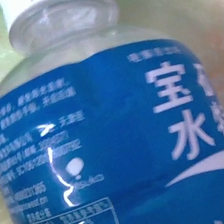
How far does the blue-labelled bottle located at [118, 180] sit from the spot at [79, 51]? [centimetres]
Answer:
Somewhere around 2.9 centimetres.
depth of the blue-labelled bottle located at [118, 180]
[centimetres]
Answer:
5.8 centimetres from the camera.
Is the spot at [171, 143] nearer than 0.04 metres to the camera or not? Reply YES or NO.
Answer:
NO
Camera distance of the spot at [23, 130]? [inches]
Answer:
Close to 2.5 inches.
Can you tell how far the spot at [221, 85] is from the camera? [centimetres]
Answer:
About 11.3 centimetres from the camera.
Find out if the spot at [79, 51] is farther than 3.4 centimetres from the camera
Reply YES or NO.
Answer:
YES
